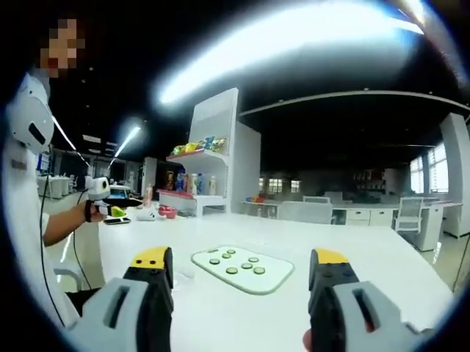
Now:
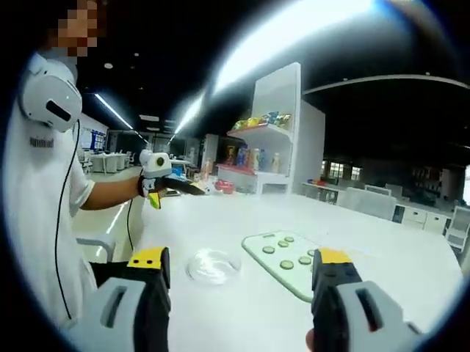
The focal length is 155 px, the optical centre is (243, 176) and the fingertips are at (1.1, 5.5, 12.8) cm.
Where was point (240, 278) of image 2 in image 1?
[194, 285]
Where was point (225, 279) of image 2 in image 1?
[180, 286]
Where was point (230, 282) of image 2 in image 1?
[186, 290]
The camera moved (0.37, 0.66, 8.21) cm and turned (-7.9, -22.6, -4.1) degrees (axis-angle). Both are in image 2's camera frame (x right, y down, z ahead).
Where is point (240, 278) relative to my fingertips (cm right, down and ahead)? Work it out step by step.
Same point in image 1: (194, 285)
Lens distortion: too large to triangulate
Depth ≈ 25.3 cm
Right of the camera ≈ -0.5 cm
Down from the camera ≈ 19.7 cm
Offset = (right, down, depth) - fingertips = (-0.5, 19.7, 25.3) - (1.1, 5.5, 12.8) = (-1.6, 14.2, 12.5) cm
Would the fingertips close on that exact spot? no
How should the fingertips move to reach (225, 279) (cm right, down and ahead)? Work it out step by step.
Same point in image 1: (180, 286)
Lens distortion: too large to triangulate
Depth ≈ 24.5 cm
Right of the camera ≈ -3.3 cm
Down from the camera ≈ 19.4 cm
Offset = (right, down, depth) - fingertips = (-3.3, 19.4, 24.5) - (1.1, 5.5, 12.8) = (-4.4, 13.9, 11.7) cm
Would the fingertips close on that exact spot? no
